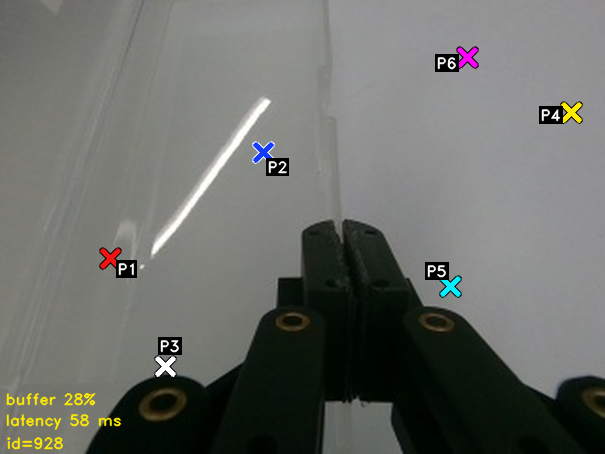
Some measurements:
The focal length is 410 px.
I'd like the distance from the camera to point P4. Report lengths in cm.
19.0
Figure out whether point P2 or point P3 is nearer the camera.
point P3
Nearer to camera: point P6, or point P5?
point P5
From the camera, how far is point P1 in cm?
20.6
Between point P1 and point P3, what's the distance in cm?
6.7
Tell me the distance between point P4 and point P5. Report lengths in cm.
10.5
